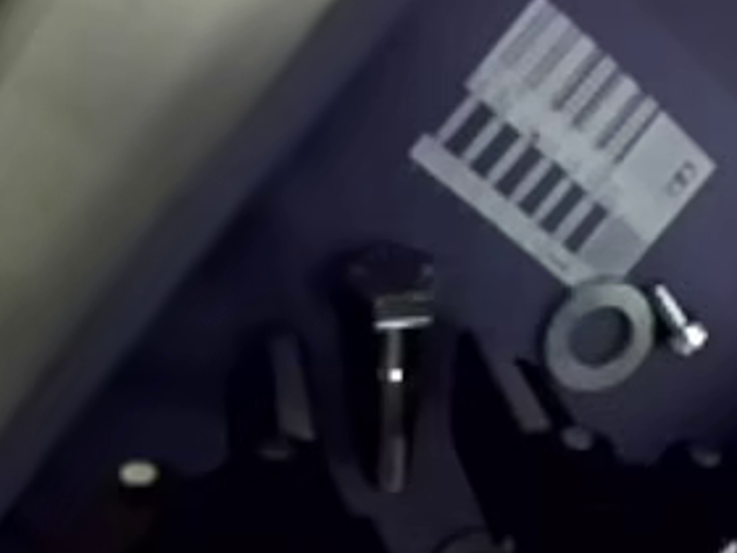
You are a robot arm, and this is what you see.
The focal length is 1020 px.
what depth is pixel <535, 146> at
Approximately 0.174m.

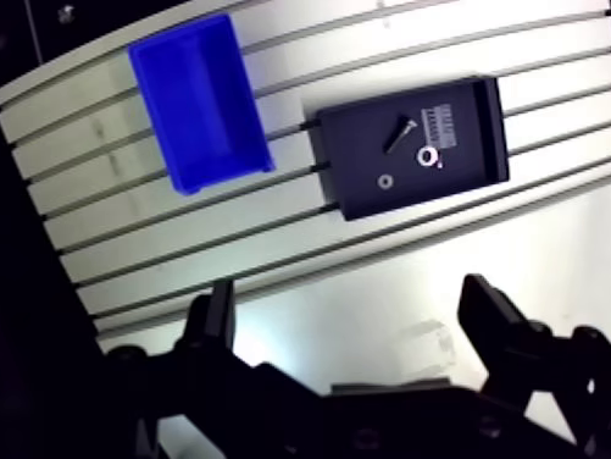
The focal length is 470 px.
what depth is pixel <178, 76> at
Approximately 0.476m.

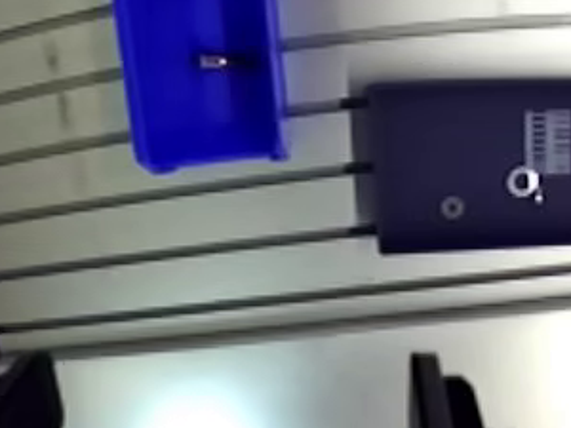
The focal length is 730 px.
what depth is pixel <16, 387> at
Approximately 0.150m.

